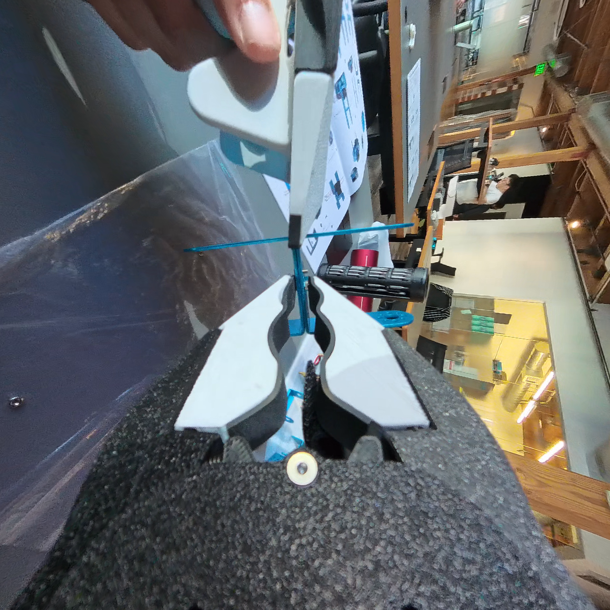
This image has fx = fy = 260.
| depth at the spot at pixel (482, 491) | 51 millimetres |
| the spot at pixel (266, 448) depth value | 382 millimetres |
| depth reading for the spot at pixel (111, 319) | 189 millimetres |
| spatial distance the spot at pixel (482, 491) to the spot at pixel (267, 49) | 151 millimetres |
